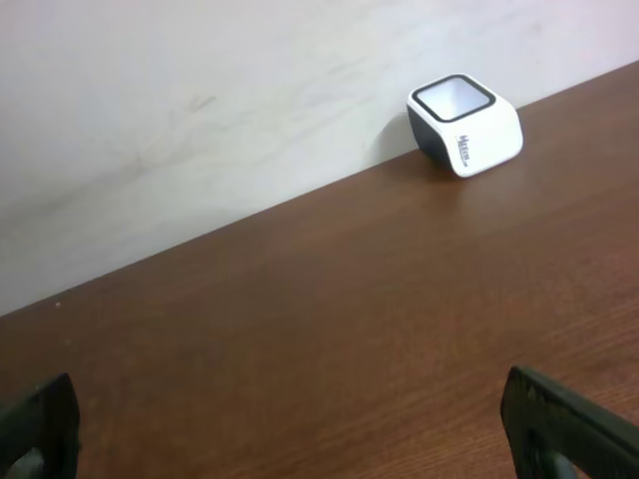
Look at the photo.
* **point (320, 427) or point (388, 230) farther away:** Point (388, 230).
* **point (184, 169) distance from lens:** 59.9 cm.
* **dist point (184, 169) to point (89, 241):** 18.4 cm.
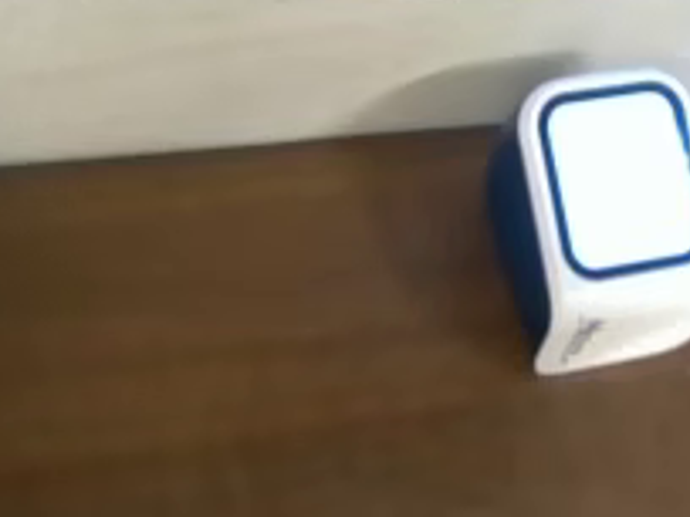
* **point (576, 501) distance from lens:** 51.7 cm.
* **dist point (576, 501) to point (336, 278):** 15.7 cm.
